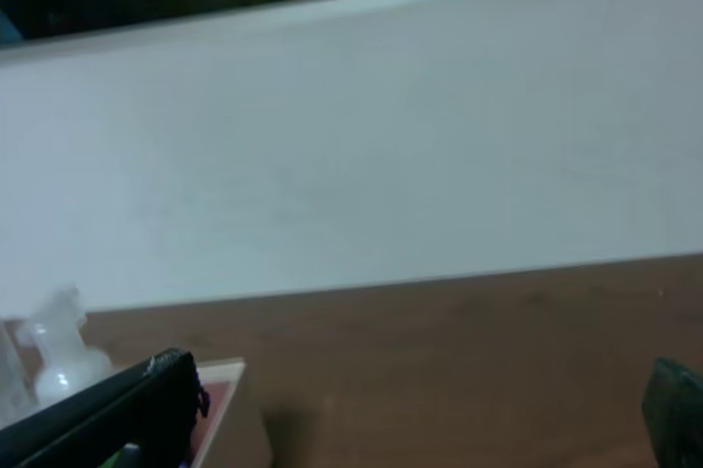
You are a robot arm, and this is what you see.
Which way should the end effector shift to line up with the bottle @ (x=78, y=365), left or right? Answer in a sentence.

With respect to the fingers, the bottle @ (x=78, y=365) is located on the left.

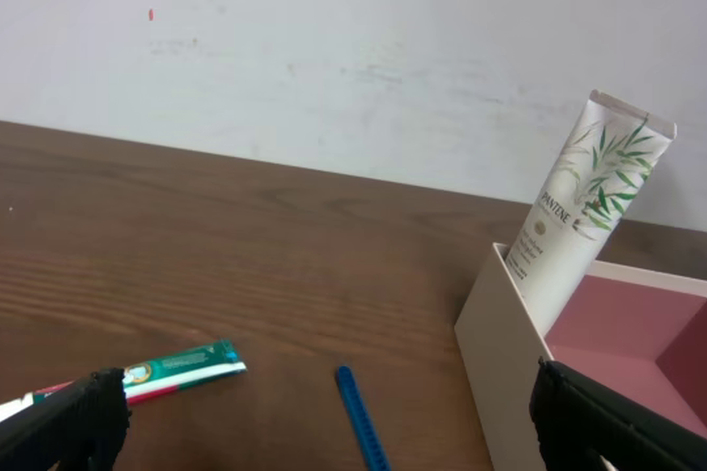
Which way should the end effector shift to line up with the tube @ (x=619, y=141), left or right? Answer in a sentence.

With respect to the fingers, the tube @ (x=619, y=141) is located on the right.

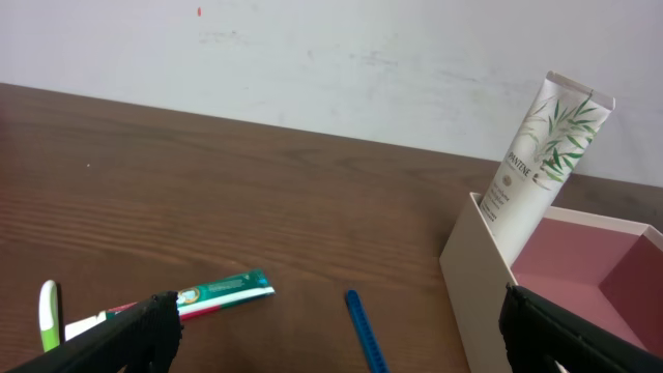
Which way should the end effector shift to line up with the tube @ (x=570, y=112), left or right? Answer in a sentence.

With respect to the fingers, the tube @ (x=570, y=112) is located on the right.

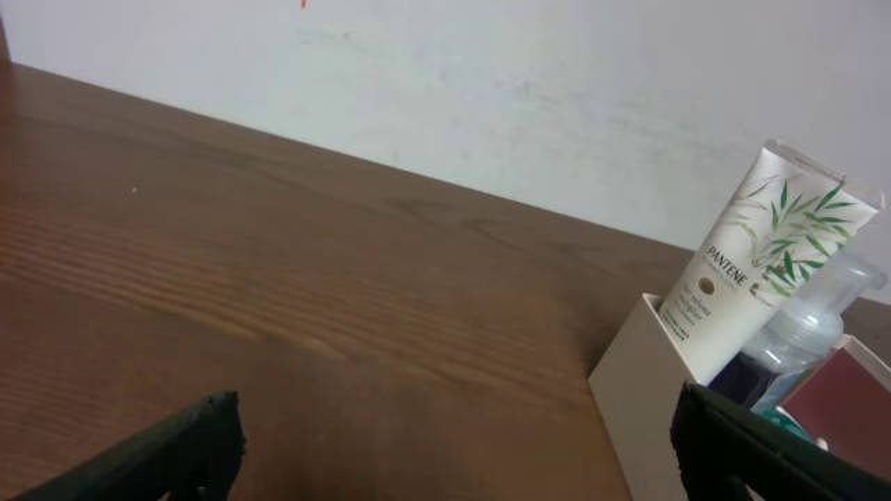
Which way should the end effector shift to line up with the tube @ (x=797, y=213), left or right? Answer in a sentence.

With respect to the fingers, the tube @ (x=797, y=213) is located on the right.

